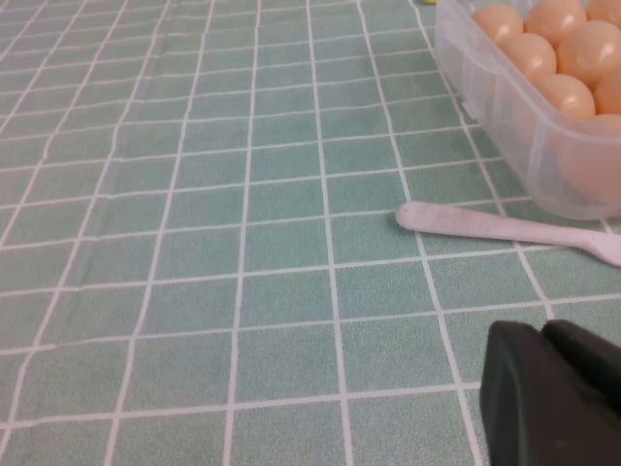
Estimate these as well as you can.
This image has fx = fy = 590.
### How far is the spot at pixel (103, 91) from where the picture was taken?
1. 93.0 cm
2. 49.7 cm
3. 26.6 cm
2

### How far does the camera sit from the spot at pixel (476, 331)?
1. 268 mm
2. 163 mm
1

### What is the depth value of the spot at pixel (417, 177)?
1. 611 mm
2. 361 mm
2

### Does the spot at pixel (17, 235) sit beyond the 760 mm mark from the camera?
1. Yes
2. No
2

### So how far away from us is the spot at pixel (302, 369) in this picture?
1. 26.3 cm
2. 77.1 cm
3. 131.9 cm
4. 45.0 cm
1

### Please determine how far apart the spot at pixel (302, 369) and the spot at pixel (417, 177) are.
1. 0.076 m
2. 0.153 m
2

